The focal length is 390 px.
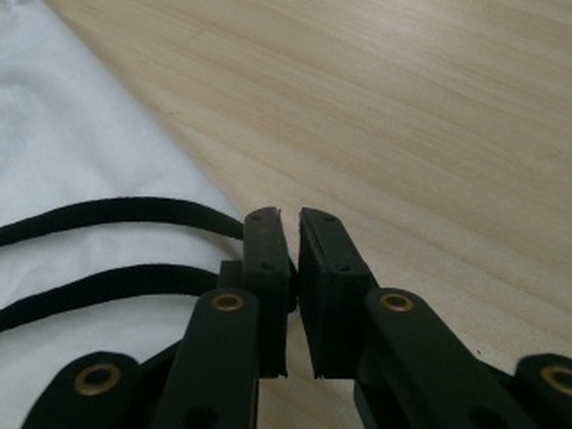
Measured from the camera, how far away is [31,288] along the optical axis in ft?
0.36

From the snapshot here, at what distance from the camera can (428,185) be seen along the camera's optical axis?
0.14 m

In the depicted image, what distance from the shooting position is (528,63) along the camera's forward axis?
161mm

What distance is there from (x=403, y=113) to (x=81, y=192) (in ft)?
0.40

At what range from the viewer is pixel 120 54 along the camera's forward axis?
0.16m

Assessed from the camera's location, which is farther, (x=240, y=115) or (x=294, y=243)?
(x=240, y=115)

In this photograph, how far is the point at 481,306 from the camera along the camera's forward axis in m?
0.13

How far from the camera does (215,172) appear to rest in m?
0.14

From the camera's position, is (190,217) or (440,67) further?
(440,67)

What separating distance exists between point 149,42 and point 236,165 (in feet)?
0.24

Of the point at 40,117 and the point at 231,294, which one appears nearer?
the point at 231,294

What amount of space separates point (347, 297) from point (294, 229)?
2.19 inches

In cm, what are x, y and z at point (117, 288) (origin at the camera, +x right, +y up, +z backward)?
(-4.7, -2.1, -10.4)

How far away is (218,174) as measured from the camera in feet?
0.46

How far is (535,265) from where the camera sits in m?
0.13

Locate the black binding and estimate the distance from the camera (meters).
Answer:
(143,213), 0.114 meters

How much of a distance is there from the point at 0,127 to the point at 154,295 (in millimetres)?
101

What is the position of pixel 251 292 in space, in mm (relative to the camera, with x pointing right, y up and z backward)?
(-6, -14, -70)
